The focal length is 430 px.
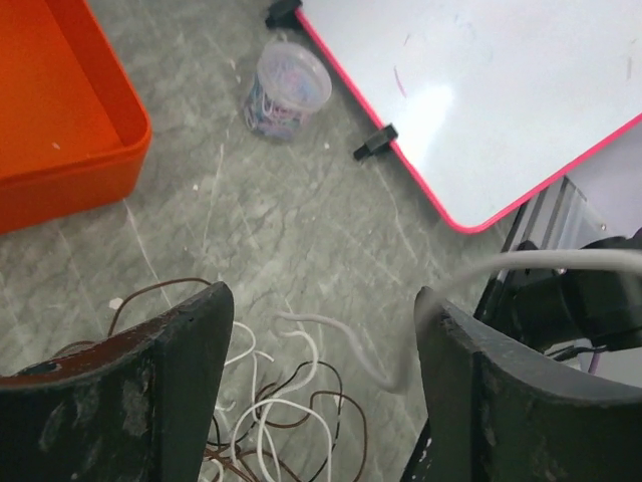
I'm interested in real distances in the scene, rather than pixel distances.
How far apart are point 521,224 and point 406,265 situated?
209 millimetres

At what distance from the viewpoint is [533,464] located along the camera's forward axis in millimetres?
60

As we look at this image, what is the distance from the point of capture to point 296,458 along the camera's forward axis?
0.903 ft

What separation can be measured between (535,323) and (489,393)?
1.203 ft

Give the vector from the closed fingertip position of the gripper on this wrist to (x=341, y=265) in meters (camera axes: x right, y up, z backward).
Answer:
(0.016, -0.002, -0.203)

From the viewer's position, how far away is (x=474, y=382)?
0.083 m

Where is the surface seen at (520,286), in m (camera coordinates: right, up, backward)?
(0.205, -0.047, -0.436)

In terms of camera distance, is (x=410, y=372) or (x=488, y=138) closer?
(x=410, y=372)

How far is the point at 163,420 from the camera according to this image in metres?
0.093

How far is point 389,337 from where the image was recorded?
0.348 meters

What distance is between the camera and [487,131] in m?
0.382

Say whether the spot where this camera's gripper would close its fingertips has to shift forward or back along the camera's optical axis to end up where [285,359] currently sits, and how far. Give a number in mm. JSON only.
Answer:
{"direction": "forward", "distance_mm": 148}

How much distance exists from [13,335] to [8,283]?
0.094ft

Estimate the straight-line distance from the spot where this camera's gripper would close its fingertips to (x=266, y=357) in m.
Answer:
0.158

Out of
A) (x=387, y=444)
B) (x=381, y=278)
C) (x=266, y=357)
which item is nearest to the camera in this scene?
(x=266, y=357)

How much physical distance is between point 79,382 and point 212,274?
22.7cm

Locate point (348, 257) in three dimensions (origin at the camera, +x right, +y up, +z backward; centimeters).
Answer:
(2.3, -1.4, -35.9)

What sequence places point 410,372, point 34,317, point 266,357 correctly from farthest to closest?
1. point 410,372
2. point 266,357
3. point 34,317

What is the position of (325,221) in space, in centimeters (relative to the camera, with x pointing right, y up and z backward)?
(0.4, 1.6, -36.1)

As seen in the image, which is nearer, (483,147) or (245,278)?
(245,278)

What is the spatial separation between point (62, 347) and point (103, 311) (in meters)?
0.028

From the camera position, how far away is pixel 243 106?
1.187 feet

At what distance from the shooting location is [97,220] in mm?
272

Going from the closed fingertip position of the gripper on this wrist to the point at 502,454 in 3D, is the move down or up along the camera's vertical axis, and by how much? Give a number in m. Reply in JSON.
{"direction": "down", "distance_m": 0.017}

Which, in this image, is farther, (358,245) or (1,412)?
(358,245)

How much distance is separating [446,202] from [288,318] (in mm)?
178

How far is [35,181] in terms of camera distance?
21.4 centimetres
